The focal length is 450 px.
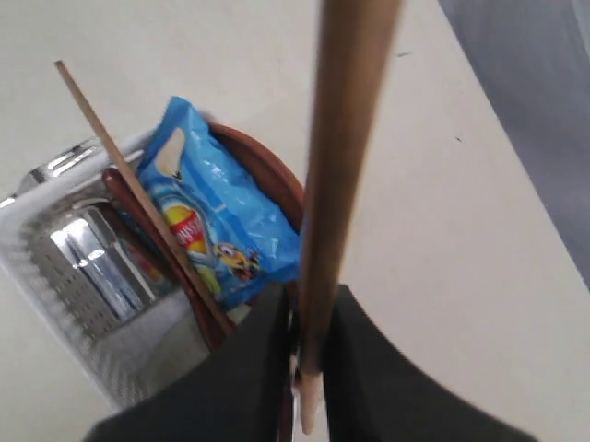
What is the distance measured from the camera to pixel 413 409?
63 millimetres

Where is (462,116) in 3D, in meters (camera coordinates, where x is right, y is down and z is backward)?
(0.180, -0.092, -0.489)

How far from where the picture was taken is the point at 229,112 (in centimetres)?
39.1

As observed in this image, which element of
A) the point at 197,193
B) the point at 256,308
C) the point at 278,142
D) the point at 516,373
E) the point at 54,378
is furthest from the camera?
the point at 516,373

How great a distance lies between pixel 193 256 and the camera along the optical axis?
31.3 centimetres

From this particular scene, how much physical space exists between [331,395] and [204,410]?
0.051 m

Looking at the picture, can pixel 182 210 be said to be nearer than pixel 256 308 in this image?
No

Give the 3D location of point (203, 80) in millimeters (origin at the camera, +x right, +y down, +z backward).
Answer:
(-77, -103, -386)

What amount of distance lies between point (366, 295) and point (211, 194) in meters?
0.218

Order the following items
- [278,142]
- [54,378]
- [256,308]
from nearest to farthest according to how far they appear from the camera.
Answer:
[256,308] < [54,378] < [278,142]

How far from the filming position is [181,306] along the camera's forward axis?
1.185 ft

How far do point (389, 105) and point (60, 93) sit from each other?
293 millimetres

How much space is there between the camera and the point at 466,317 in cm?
46.6

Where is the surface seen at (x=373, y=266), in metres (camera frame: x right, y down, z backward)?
(0.076, 0.061, -0.432)

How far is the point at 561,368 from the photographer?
509mm

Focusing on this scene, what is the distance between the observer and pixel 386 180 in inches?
17.56

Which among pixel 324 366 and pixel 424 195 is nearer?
pixel 324 366

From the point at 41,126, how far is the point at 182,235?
0.456 feet

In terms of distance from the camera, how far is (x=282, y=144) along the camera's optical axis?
0.407 meters

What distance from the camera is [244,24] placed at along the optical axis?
405 millimetres

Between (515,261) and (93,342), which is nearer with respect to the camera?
(93,342)

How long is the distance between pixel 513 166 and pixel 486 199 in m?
0.057
